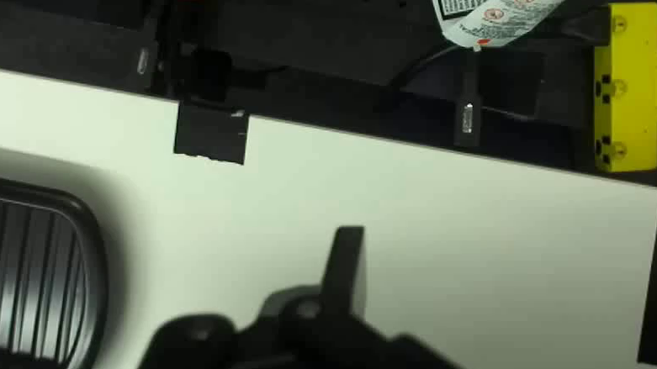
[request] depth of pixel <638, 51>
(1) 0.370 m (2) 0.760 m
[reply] (1) 0.370 m
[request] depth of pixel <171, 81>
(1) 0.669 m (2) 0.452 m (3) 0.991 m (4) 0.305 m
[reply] (2) 0.452 m
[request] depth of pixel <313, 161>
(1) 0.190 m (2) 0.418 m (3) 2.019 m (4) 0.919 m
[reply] (2) 0.418 m
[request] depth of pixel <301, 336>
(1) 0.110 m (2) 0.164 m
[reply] (1) 0.110 m
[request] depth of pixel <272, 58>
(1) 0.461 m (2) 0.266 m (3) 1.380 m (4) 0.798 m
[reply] (1) 0.461 m
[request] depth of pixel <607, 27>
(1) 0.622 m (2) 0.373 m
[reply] (2) 0.373 m
